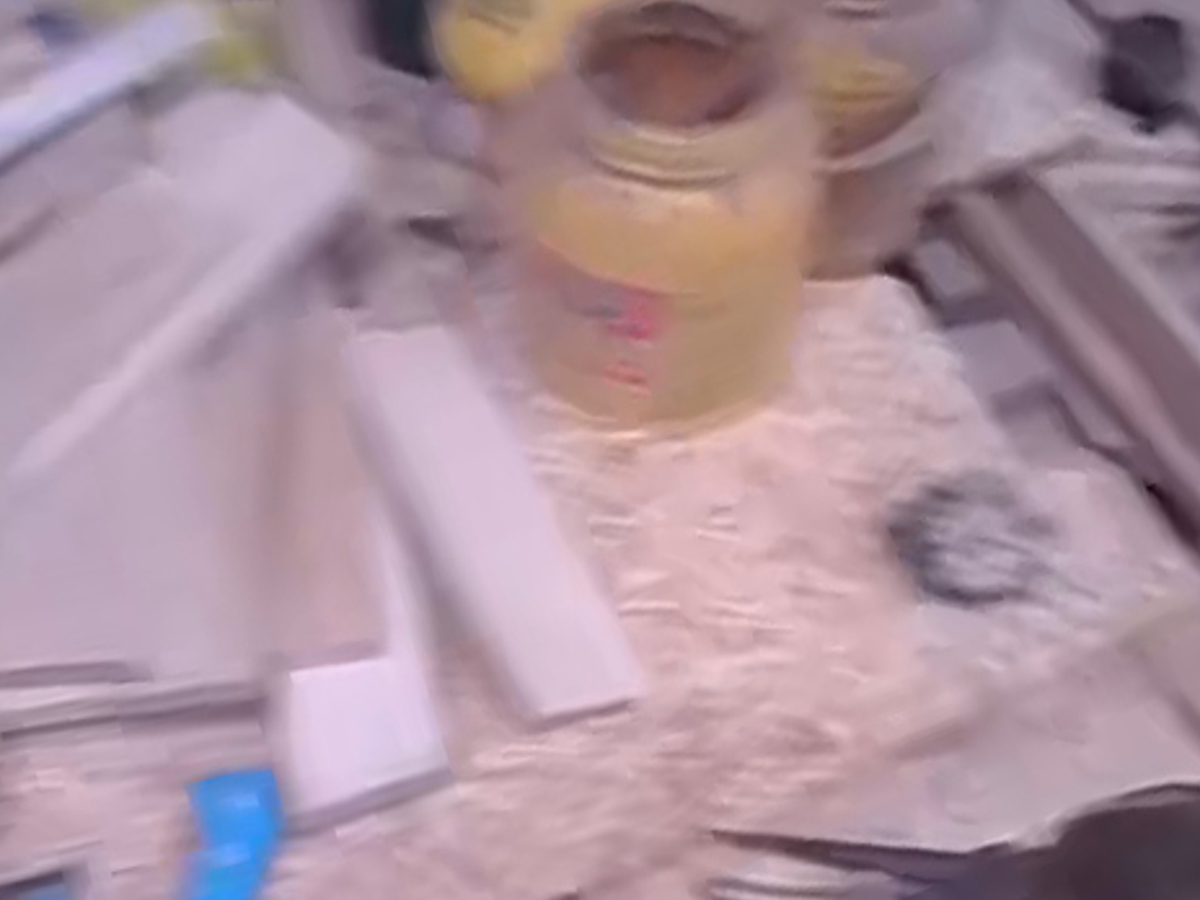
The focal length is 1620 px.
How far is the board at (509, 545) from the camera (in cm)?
80.8
